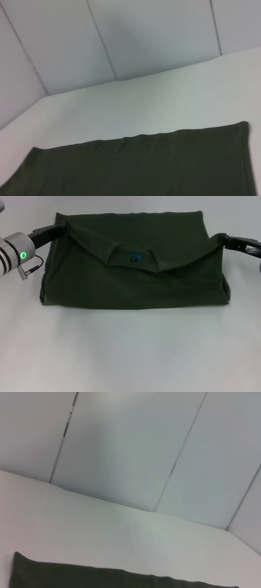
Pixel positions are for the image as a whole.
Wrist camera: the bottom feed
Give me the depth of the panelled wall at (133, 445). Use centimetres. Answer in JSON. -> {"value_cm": 84.0}
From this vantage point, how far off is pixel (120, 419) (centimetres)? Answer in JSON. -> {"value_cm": 79.7}
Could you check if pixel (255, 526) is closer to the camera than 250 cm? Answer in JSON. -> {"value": true}
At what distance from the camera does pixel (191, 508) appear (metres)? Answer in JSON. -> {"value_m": 1.007}
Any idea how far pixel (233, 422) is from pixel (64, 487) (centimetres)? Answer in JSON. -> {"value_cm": 63.9}
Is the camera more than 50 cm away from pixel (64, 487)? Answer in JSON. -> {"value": true}
